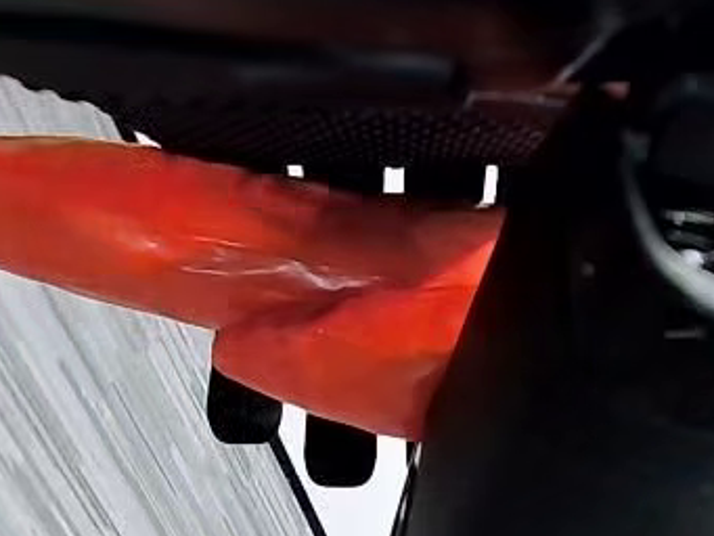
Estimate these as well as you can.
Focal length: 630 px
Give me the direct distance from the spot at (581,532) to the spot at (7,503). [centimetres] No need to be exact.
115 cm

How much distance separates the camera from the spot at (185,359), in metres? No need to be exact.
1.72 m

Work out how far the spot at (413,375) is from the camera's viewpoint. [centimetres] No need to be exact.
10 cm

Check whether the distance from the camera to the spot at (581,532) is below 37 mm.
no

